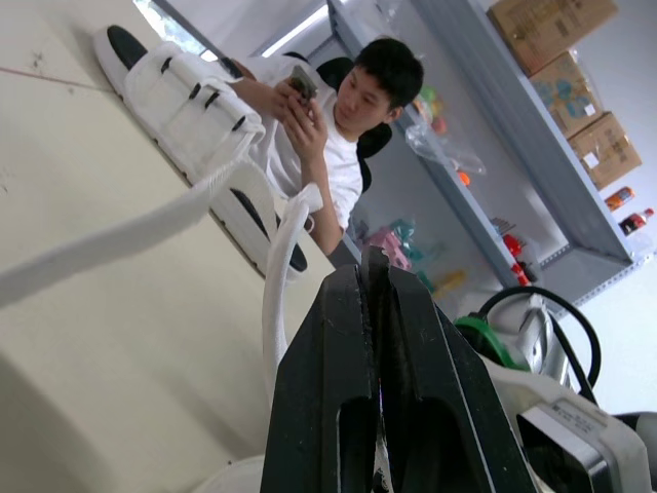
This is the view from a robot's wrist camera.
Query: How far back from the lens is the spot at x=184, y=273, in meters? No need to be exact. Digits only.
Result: 0.23
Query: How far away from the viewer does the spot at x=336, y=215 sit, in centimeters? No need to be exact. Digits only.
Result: 100
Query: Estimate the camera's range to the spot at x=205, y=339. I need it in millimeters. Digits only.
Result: 207
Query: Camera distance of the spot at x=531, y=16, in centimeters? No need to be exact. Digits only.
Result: 124
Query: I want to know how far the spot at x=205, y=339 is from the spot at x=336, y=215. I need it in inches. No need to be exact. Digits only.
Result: 32
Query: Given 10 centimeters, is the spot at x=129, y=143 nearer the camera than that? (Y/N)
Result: N
